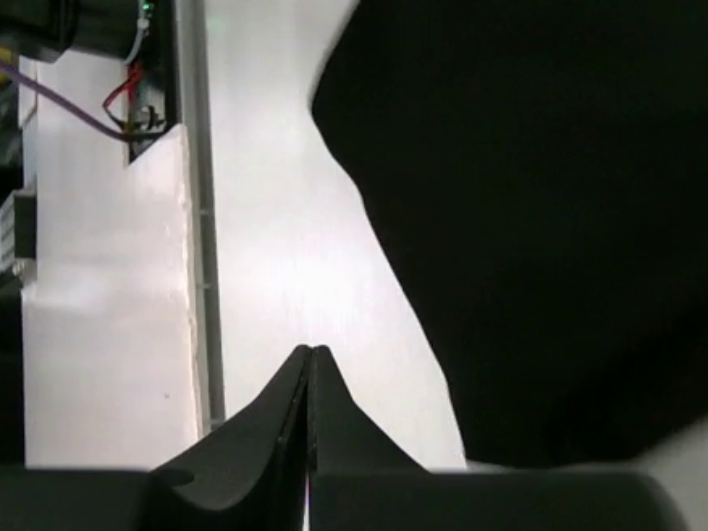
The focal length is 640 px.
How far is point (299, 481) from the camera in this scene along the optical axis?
77 mm

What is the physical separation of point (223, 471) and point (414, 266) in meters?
0.17

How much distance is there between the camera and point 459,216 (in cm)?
22.0

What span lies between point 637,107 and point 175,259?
0.36 meters

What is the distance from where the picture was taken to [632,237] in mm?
171

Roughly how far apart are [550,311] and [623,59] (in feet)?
0.24

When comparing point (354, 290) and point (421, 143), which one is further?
point (354, 290)

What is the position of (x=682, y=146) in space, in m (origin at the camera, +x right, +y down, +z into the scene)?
(0.082, -0.029, 0.159)

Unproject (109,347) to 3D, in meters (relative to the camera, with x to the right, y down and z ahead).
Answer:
(-0.229, 0.076, 0.583)

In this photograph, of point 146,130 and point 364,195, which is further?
point 146,130

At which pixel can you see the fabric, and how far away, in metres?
(597, 136), 0.178 metres

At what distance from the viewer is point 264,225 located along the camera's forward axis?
368 mm

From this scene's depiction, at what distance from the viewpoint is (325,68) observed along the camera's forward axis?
0.881 ft

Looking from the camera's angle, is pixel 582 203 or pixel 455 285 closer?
pixel 582 203

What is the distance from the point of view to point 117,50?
487mm

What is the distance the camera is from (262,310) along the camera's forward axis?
367 millimetres

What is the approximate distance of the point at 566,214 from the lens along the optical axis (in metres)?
0.19

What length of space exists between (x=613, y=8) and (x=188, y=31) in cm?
35.6
